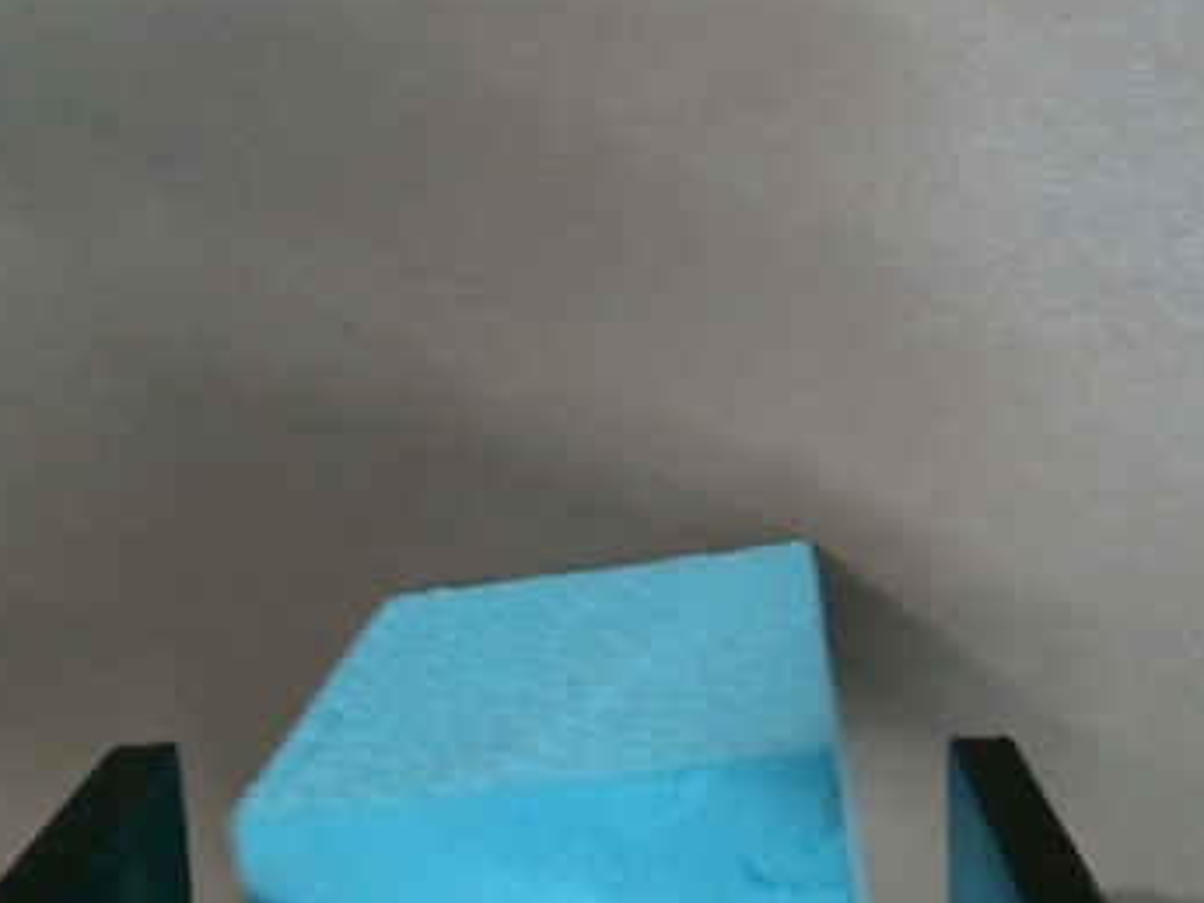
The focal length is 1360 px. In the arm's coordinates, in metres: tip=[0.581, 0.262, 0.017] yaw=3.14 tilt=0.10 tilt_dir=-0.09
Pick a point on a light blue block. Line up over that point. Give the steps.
Light blue block: at (547, 841)
Spot straight below the gripper: (570, 764)
Gap right in the image ≈ 0.004 m
Gap up in the image ≈ 0.012 m, ignoring height (the point only appears below the landing spot because of the viewpoint)
Image right, in the arm's axes = (cos(yaw), sin(yaw)) = (cos(3.14), sin(3.14)) = (-1.000, 0.002)
Image up, in the arm's axes = (-sin(yaw), cos(yaw)) = (-0.002, -1.000)
Move = gap right × image right + gap up × image up = 0.004 × (-1.000, 0.002) + 0.012 × (-0.002, -1.000) = (-0.004, -0.012) m
New position = tip + move = (0.581, 0.262) + (-0.004, -0.012) = (0.577, 0.250) m
Length of the move = √((-0.004)² + (-0.012)²) = 0.013 m
Lined up to begin with (within 0.02 m)? 0.013 < 0.02, so yes
